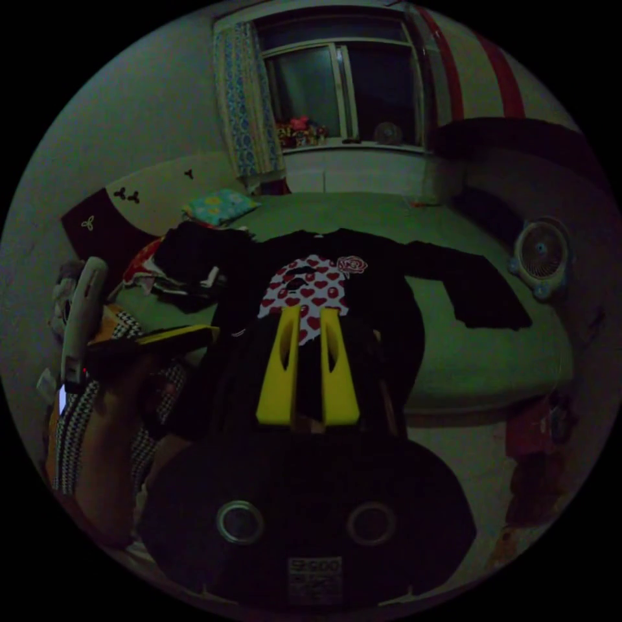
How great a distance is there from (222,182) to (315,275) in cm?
195.0

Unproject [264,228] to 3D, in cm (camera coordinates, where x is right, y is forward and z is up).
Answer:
(-32.8, 110.4, 59.6)

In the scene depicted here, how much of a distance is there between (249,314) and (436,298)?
2.033 feet

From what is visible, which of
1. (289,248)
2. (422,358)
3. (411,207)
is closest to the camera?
(422,358)

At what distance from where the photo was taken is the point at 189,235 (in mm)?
654

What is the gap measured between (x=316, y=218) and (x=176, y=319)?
102.8 cm

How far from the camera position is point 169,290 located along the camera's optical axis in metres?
0.619

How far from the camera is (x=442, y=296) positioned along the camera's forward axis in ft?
1.685

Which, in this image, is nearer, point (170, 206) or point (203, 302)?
point (203, 302)

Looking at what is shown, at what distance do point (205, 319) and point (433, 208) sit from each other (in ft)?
6.201

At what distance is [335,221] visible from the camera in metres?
1.042

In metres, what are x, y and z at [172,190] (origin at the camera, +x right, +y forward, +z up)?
(-1.224, 1.052, 1.104)

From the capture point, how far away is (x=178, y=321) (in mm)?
610

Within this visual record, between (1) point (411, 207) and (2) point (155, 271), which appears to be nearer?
(2) point (155, 271)

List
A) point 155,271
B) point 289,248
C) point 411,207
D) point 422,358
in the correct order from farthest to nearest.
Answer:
point 411,207 > point 289,248 > point 155,271 > point 422,358

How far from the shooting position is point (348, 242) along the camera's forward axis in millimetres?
797

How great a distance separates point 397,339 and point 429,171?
84.78 inches

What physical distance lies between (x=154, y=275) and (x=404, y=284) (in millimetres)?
972

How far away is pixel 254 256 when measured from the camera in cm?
81.2

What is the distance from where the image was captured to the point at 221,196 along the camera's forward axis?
4.382ft

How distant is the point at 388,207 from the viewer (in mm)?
1226

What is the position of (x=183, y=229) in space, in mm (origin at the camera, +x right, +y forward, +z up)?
(-603, 652, 405)
